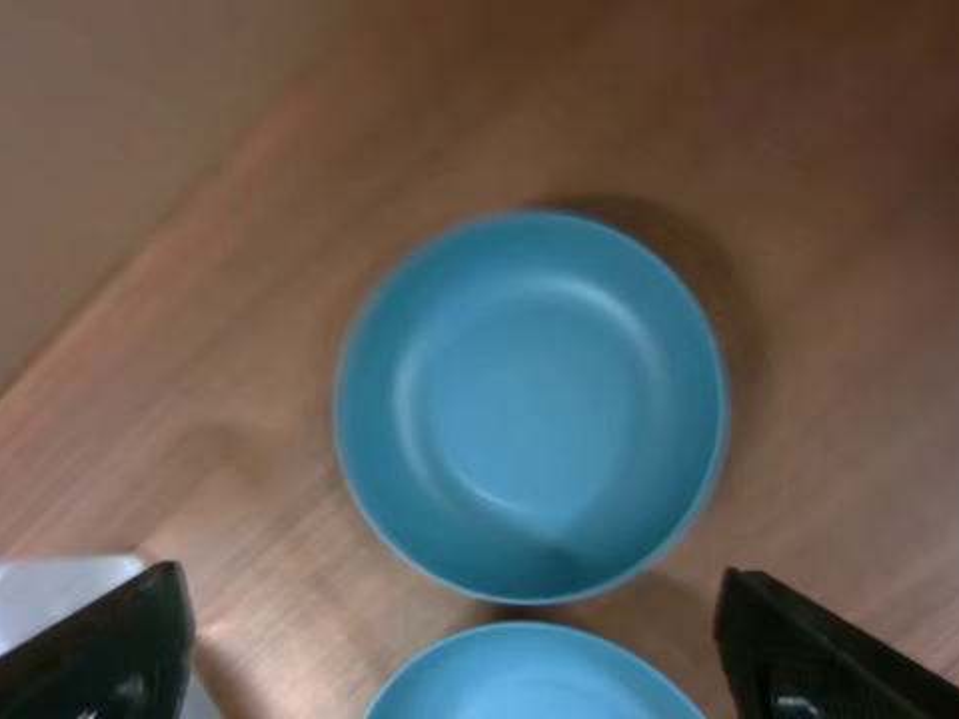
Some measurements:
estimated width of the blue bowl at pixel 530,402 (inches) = 8.0
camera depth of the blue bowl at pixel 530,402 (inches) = 14.9
